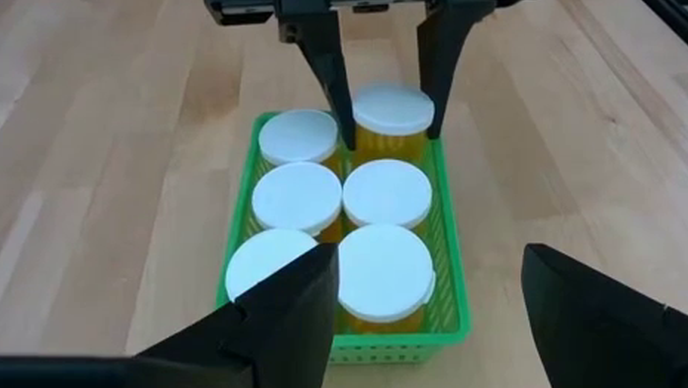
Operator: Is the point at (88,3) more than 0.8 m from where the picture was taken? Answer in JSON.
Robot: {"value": false}
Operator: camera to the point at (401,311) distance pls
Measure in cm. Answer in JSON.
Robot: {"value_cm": 20.0}
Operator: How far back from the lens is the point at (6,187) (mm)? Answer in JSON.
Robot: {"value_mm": 354}
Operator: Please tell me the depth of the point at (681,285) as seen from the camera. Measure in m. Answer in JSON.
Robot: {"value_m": 0.271}
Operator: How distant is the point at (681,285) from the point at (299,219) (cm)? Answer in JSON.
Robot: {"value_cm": 22.9}
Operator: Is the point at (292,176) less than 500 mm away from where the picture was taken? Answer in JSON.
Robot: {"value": true}
